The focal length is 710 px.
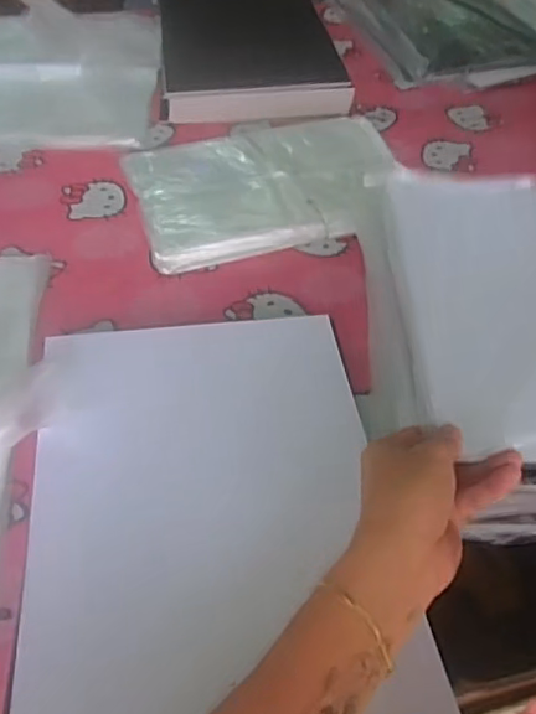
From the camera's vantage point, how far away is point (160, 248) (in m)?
0.750

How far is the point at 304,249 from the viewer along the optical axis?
30.63 inches

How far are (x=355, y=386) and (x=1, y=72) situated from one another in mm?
795

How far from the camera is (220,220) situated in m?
0.789

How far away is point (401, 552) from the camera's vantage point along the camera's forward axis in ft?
1.219

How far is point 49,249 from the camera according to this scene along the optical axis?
77.3cm

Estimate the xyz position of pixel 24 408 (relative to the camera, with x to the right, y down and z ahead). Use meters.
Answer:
(-0.183, 0.038, 0.550)

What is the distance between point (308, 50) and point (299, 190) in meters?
0.813

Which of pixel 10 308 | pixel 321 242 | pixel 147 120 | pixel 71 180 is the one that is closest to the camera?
pixel 10 308

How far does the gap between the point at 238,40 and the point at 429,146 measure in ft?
2.407

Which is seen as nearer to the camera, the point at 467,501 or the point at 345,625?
the point at 345,625

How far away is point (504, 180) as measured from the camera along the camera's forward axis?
2.472 ft

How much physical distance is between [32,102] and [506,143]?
67.7cm

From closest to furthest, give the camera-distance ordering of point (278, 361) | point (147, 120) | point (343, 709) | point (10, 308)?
point (343, 709) < point (278, 361) < point (10, 308) < point (147, 120)

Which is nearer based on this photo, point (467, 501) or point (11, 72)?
point (467, 501)

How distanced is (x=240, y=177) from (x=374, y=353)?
315 mm

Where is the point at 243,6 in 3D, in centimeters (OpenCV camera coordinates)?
(-5.1, -74.2, 147.2)

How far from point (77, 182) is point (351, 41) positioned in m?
0.600

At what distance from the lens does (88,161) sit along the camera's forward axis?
0.909 m

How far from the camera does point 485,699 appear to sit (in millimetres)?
462

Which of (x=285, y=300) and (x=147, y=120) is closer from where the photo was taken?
(x=285, y=300)

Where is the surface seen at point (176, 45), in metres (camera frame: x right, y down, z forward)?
(-0.194, -0.663, 1.490)

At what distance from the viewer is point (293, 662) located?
0.348 meters
